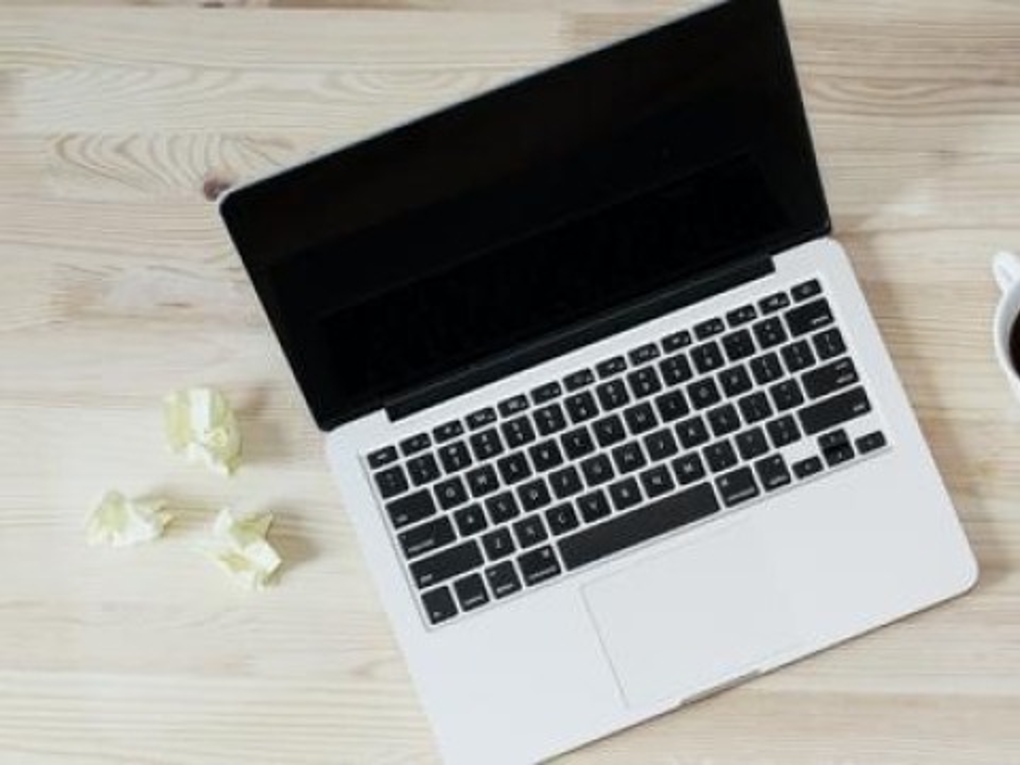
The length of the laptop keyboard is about 0.9 ft.
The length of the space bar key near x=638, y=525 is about 0.3 ft.
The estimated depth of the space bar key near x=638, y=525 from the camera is 5.0 ft.
